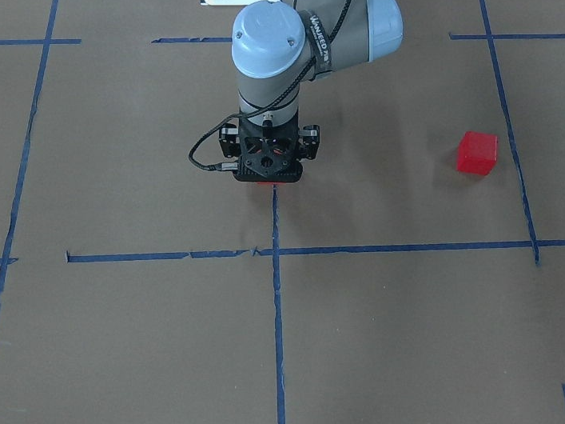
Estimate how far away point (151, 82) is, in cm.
95.1
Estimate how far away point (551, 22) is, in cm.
104.2
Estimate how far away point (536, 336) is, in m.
0.801
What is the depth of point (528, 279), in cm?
83.8
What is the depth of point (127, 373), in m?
0.756
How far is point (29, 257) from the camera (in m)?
0.815
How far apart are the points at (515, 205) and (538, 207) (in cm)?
3.6
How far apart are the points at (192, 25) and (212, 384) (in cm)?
62.3
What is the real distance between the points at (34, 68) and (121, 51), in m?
0.149
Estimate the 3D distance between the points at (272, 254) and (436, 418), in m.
0.322
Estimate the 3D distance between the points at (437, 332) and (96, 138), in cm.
61.3
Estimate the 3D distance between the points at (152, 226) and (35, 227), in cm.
17.5
